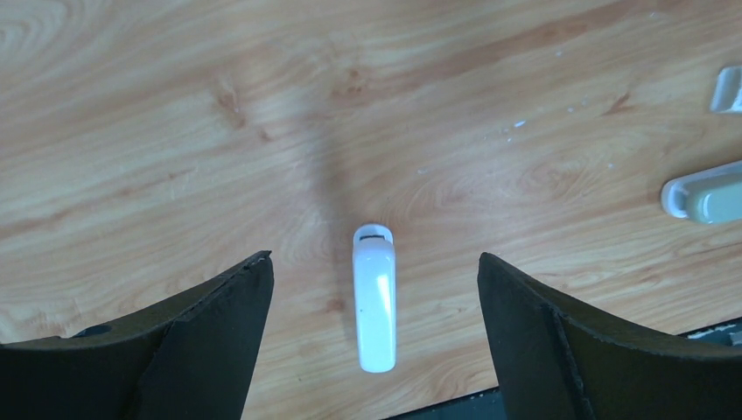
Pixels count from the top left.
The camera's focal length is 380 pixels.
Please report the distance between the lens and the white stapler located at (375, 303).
253 mm, roughly.
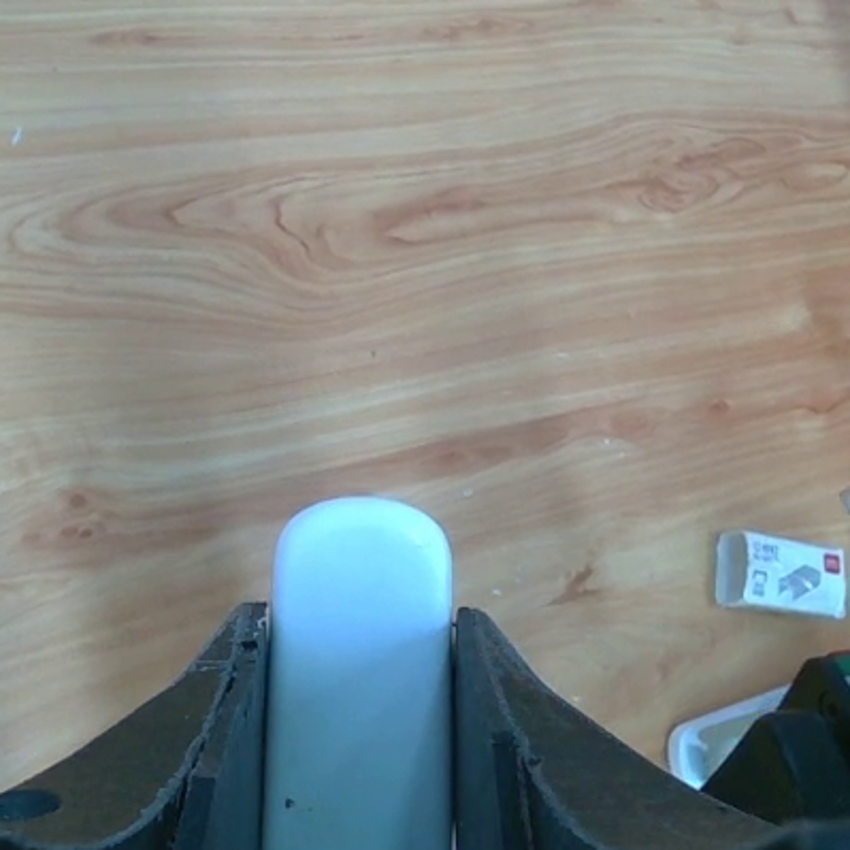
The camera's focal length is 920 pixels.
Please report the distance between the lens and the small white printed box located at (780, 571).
385 mm, roughly.
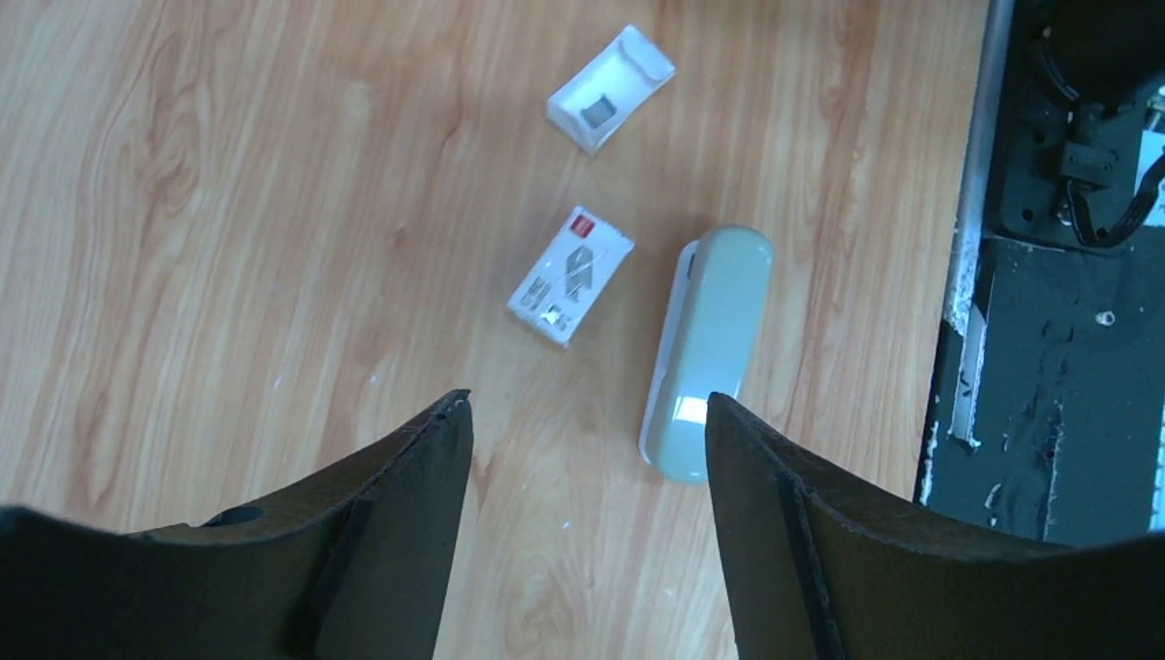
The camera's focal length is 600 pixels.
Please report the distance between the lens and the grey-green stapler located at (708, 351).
230 mm, roughly.
